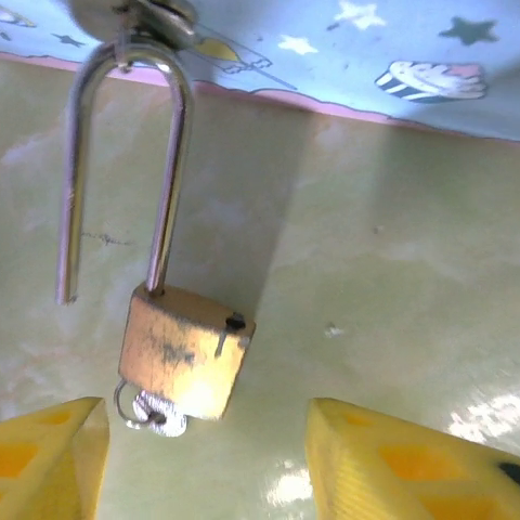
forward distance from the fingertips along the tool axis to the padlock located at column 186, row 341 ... 8 mm.
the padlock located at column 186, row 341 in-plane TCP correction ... 4 mm left, 8 mm up.
